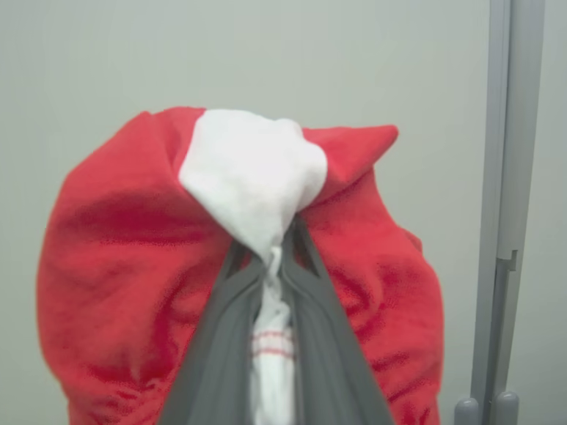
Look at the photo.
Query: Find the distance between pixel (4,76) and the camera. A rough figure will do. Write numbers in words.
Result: forty-three centimetres
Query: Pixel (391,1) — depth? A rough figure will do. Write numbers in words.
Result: forty-two centimetres
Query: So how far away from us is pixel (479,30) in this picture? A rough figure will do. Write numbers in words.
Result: forty-three centimetres
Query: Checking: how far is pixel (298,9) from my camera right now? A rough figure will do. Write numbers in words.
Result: forty-two centimetres
